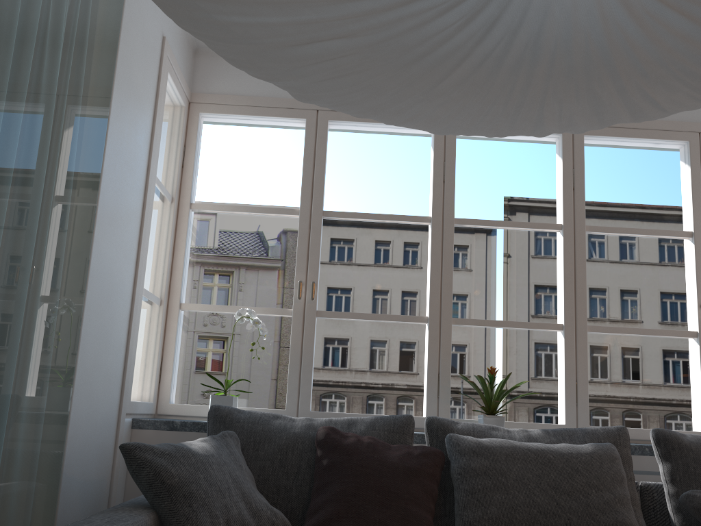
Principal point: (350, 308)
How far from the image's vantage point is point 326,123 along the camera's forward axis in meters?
3.24

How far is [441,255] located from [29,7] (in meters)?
2.07

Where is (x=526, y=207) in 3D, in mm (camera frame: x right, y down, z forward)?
(15471, -8927, 53339)

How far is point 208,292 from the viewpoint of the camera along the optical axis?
2410 inches

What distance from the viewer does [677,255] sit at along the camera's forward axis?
4767 cm

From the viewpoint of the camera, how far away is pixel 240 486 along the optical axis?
6.61 feet

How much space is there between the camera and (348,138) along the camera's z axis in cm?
2925

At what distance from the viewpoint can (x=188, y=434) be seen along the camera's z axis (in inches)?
103

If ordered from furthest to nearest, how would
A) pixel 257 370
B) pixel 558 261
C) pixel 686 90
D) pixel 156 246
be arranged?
pixel 257 370 > pixel 558 261 > pixel 156 246 > pixel 686 90

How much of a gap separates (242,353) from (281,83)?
6005cm

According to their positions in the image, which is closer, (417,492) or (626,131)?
(417,492)

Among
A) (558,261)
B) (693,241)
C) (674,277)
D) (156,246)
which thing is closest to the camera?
(693,241)

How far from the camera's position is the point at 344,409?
58.4m

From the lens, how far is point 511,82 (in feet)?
3.45

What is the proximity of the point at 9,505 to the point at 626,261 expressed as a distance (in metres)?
53.4

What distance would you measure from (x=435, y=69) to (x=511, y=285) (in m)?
54.1

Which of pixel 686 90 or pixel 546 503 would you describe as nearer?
pixel 686 90

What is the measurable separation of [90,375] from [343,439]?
3.09 ft

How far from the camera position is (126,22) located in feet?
7.63

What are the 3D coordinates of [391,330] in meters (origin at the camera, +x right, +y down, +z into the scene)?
(3.95, 2.12, 58.67)

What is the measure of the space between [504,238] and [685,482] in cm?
5353

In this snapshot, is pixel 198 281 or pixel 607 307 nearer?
pixel 607 307

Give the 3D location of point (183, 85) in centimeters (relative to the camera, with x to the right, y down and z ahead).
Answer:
(-85, -113, 309)
